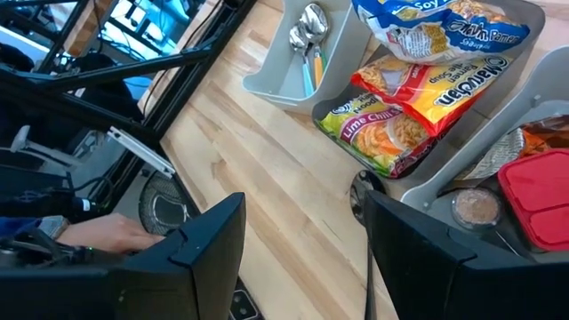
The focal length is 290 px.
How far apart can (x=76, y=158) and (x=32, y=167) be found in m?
1.234

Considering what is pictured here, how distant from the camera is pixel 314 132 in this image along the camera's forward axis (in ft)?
1.398

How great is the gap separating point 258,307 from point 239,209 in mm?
359

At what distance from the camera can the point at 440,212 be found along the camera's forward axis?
0.298 meters

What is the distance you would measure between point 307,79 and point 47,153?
6.511 ft

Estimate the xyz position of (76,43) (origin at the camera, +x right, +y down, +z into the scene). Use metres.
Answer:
(-0.940, -0.524, 1.308)

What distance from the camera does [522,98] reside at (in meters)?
0.260

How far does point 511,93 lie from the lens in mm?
299

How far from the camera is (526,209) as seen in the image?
0.205 m

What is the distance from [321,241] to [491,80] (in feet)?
0.837

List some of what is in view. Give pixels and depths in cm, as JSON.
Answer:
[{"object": "red-lidded container", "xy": [535, 197], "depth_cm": 20.4}]

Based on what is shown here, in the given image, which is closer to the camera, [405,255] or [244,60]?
[405,255]

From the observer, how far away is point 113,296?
0.117 ft

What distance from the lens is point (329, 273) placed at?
1.168 feet

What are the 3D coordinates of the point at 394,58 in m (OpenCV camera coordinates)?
(0.120, -0.106, 0.308)

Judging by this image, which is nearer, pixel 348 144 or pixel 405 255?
pixel 405 255

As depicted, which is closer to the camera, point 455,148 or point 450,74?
point 450,74

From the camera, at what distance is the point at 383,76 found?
29.8 cm
